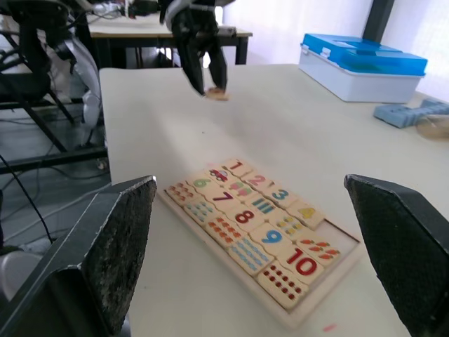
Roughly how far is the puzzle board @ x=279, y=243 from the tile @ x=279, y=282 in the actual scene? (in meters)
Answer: ~0.042 m
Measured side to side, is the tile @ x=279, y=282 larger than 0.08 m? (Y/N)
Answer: N.
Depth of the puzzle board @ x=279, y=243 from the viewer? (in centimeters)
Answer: Looks like 25.9 cm.
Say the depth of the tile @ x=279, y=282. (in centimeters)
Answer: The tile @ x=279, y=282 sits about 22.4 cm away.
